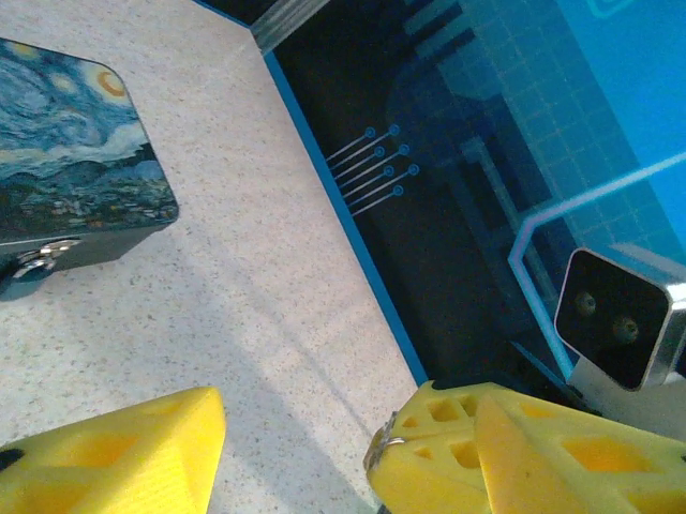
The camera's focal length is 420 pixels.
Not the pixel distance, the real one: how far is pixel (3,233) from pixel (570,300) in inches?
10.3 inches.
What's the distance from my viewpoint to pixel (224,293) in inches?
16.2 inches.
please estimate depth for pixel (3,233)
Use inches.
8.0 inches.
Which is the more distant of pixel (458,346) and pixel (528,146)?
Pixel (458,346).
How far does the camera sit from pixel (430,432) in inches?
5.5 inches.
